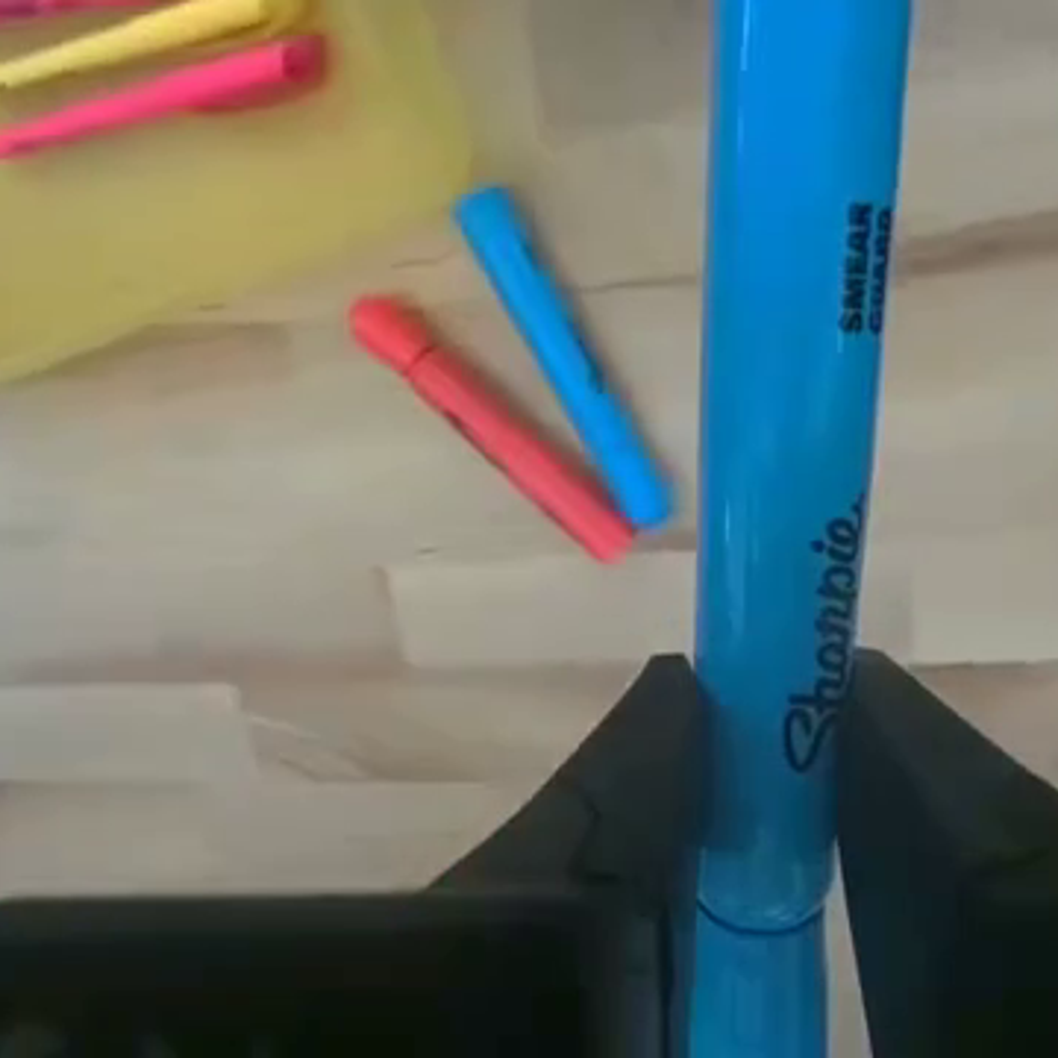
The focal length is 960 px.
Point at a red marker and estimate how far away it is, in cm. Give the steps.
Pixel: (389, 327)
Endpoints: (359, 301), (627, 547)
Apparent span = sqrt((627 - 359)**2 + (547 - 301)**2) = 364 px
Physical span ~ 12.1 cm
Depth = focal length * physical span / apparent span = 960 * 12.1 / 364 = 31.9 cm
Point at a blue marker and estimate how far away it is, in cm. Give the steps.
Pixel: (486, 207)
Endpoints: (475, 192), (654, 526)
Apparent span = sqrt((654 - 475)**2 + (526 - 192)**2) = 379 px
Physical span ~ 12.0 cm
Depth = focal length * physical span / apparent span = 960 * 12.0 / 379 = 30.4 cm
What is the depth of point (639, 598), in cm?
34.4
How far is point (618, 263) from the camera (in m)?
0.309
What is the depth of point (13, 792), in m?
0.434
